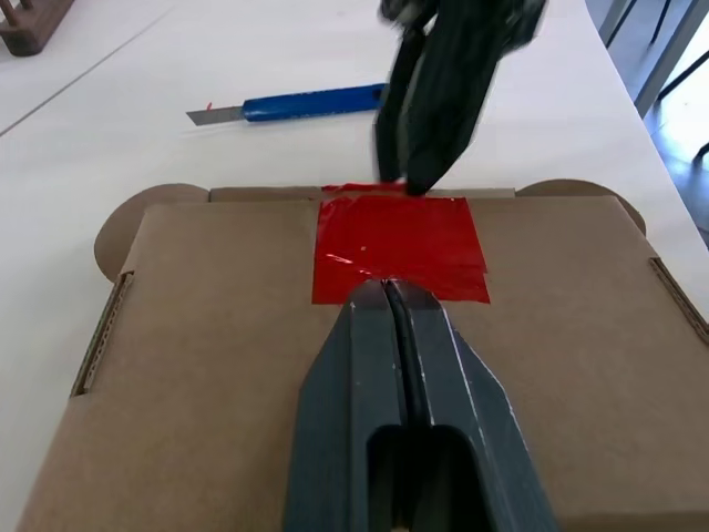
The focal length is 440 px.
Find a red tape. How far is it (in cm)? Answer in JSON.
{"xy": [399, 247], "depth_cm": 12.0}
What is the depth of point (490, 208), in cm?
13.5
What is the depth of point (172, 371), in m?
0.097
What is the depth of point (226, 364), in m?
0.096
